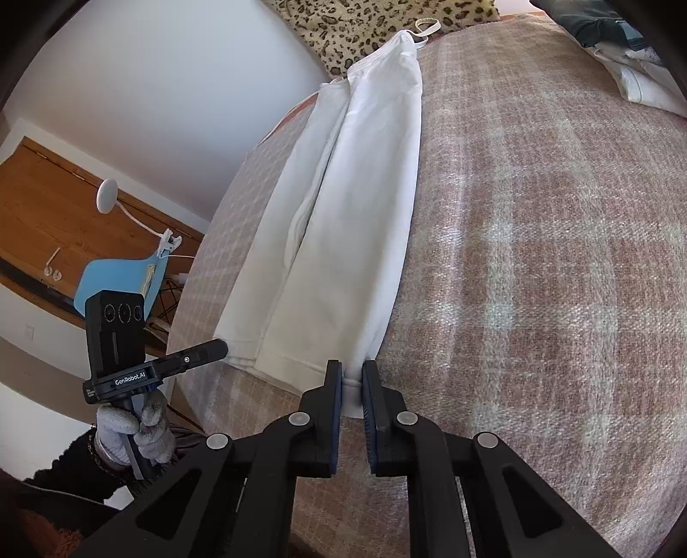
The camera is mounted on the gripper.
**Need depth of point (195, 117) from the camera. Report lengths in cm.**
roughly 69.2 centimeters

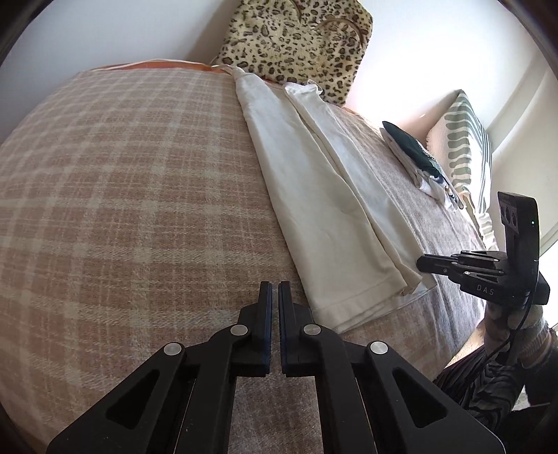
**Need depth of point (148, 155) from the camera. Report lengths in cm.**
roughly 16.2 centimeters

